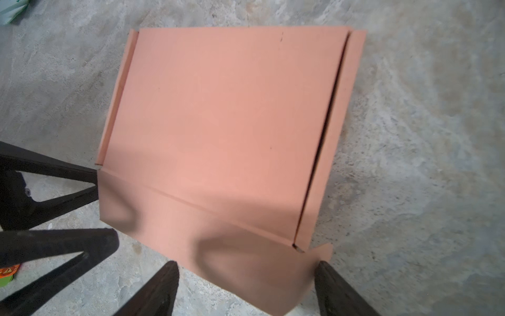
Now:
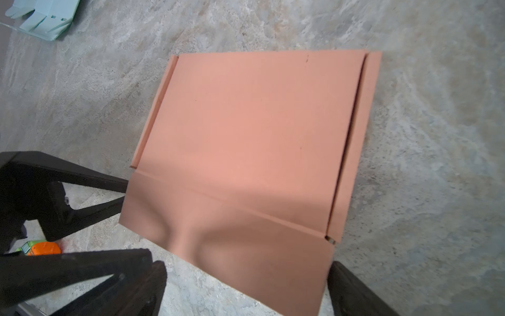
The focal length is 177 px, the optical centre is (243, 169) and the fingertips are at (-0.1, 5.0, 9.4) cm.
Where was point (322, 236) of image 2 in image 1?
[289, 244]
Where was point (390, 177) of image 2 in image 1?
[369, 174]
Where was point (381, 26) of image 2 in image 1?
[361, 5]
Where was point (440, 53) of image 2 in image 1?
[423, 35]
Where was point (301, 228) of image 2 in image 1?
[269, 236]
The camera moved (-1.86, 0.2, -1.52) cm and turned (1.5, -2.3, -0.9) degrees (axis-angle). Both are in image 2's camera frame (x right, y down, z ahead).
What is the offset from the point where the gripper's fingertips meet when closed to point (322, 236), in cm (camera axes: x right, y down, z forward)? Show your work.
In image 1: (289, 244)
Lens distortion: small
Corrected for the turn = (289, 244) rotated by (-1.5, 2.3, 0.9) degrees = (296, 251)
Shift in x = 296 - 322 = -26 px
Pixels from centre = 296 - 243 = 53 px
Depth = (focal length * move right - pixels from centre * move ahead) / shift = (177 * (-1.86) - 53 * (-1.52)) / (-26) = (-329.22 - (-80.56)) / (-26) = -248.66 / (-26) = 9.6 cm
Right of the camera ≈ 4.3 cm
Down from the camera ≈ 3.3 cm
Offset = (right, down, depth) - fingertips = (4.3, 3.3, 9.6) - (-0.1, 5.0, 9.4) = (4.4, -1.7, 0.2) cm
Is that point where the fingertips would close? maybe
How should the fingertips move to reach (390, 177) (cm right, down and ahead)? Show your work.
In image 1: (369, 174)
Lens distortion: small
Corrected for the turn = (369, 174) rotated by (-1.5, 2.3, 0.9) degrees = (380, 181)
Shift in x = 380 - 390 = -10 px
Pixels from centre = 380 - 243 = 137 px
Depth = (focal length * move right - pixels from centre * move ahead) / shift = (177 * (-1.86) - 137 * (-1.52)) / (-10) = (-329.22 - (-208.24)) / (-10) = -120.98 / (-10) = 12.1 cm
Right of the camera = (x - centre x) * depth / focal length = (390 - 243) * 12.1 / 177 = 10.0 cm
Down from the camera = (y - centre y) * depth / focal length = (177 - 169) * 12.1 / 177 = 0.5 cm
Offset = (right, down, depth) - fingertips = (10.0, 0.5, 12.1) - (-0.1, 5.0, 9.4) = (10.1, -4.5, 2.7) cm
Is that point where the fingertips would close? no
